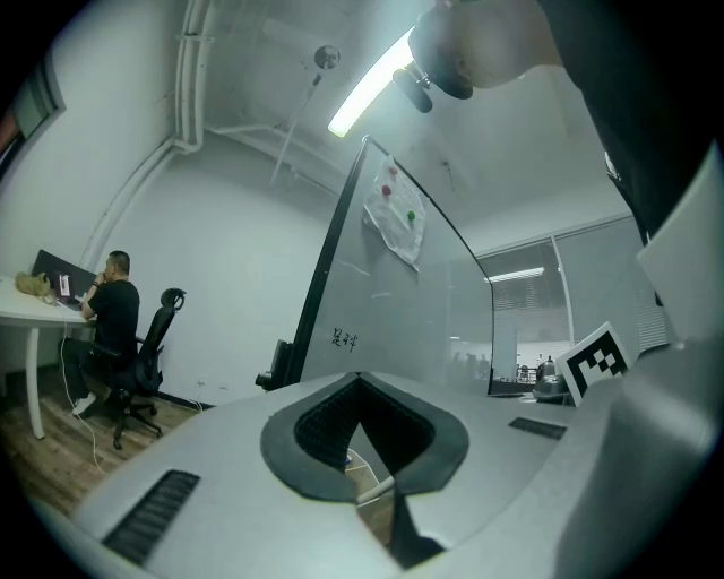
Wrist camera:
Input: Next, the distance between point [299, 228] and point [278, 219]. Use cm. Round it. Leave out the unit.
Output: 30
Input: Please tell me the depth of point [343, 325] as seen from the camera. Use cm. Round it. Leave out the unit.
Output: 27
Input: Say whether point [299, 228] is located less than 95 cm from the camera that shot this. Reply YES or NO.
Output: NO
